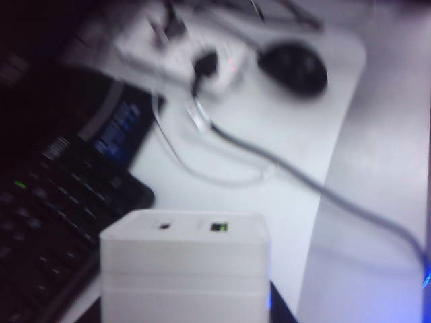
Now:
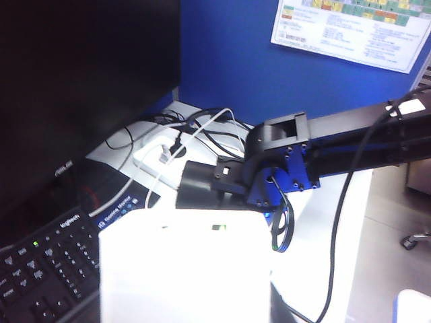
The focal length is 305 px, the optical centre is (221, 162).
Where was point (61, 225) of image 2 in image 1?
[49, 158]
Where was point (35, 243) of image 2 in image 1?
[21, 185]
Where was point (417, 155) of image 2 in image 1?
moved
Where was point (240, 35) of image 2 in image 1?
out of view
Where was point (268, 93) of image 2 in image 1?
out of view
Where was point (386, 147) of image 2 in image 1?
moved
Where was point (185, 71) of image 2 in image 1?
out of view
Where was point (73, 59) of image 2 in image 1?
out of view
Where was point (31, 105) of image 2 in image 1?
out of view
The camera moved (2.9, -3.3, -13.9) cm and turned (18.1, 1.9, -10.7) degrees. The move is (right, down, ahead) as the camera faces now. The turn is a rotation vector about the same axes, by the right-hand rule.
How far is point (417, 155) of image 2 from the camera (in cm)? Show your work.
In image 1: it moved, so can't triangulate
Estimated depth: about 26.5 cm
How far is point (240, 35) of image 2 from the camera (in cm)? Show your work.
In image 1: out of view, so can't triangulate
Estimated depth: about 71.3 cm
